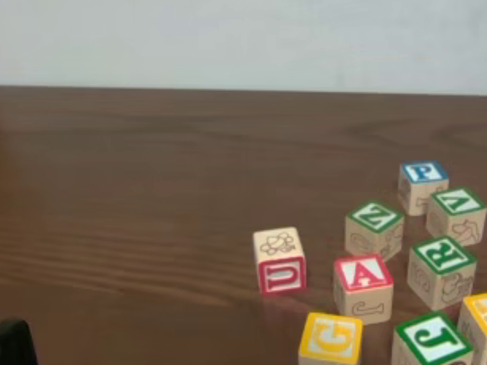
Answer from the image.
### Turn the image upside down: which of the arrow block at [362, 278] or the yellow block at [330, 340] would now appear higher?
the yellow block

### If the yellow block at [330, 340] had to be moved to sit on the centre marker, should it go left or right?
left

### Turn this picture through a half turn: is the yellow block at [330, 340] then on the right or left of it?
left

